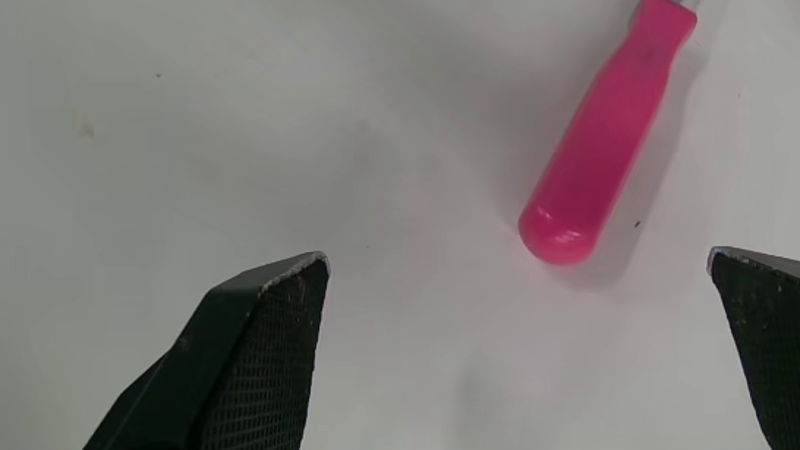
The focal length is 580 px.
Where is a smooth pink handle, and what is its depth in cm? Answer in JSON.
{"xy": [564, 216], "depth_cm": 14.2}
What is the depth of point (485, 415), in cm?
14.4
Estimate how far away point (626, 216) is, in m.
0.161
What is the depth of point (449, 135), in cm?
16.6
